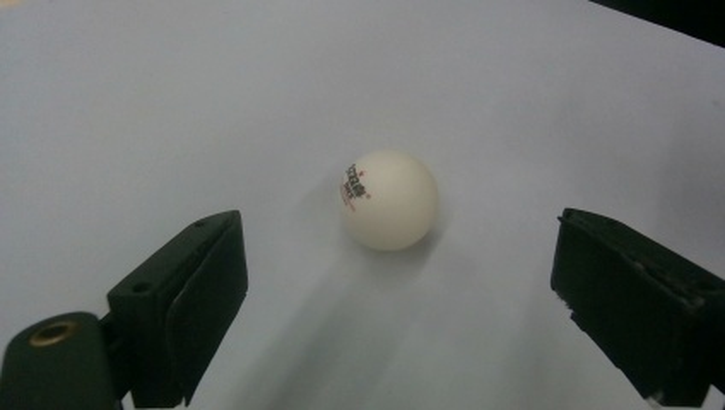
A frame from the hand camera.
[INFO] the ball at column 390, row 200 z-depth: 0.13 m
[INFO] width of the ball at column 390, row 200: 0.04 m
